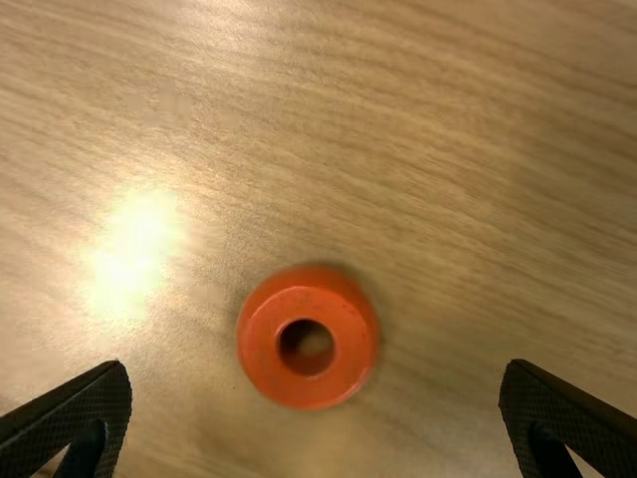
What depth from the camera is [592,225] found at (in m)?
0.124

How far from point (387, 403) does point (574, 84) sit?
120 mm

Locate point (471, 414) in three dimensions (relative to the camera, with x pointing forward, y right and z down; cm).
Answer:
(13.2, 5.5, 6.0)

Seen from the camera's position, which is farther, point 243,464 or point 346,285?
point 243,464

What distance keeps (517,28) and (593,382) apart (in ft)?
0.389

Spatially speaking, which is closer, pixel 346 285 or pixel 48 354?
pixel 346 285

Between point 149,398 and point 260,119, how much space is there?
0.103 m

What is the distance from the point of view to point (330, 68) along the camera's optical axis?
0.398 ft

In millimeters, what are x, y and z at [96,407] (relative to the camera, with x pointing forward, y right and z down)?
(82, -46, 36)

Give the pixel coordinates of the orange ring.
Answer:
(310, 389)

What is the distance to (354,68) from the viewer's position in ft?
0.397

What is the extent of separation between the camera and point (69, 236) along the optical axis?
0.130 m

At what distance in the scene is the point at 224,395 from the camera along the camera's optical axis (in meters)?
0.134

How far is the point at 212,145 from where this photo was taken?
12.5cm

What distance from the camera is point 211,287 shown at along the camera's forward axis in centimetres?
13.0

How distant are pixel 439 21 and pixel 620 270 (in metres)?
0.099

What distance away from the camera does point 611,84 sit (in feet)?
0.390
